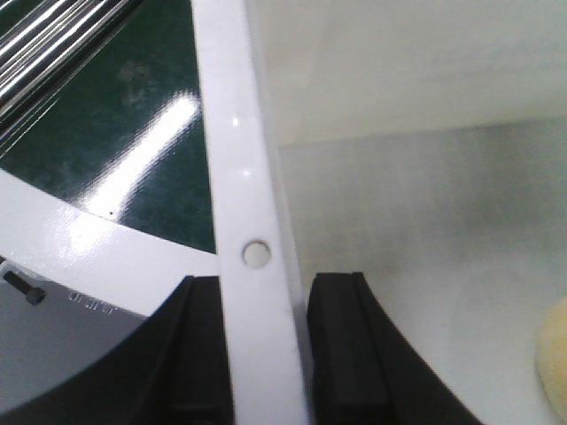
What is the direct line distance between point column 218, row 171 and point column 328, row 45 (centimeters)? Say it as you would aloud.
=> sixteen centimetres
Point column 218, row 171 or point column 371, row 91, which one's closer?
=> point column 218, row 171
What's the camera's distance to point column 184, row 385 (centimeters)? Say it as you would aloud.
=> eight centimetres
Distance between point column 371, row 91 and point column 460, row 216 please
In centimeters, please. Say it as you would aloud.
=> thirteen centimetres
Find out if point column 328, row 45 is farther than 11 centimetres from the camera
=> yep
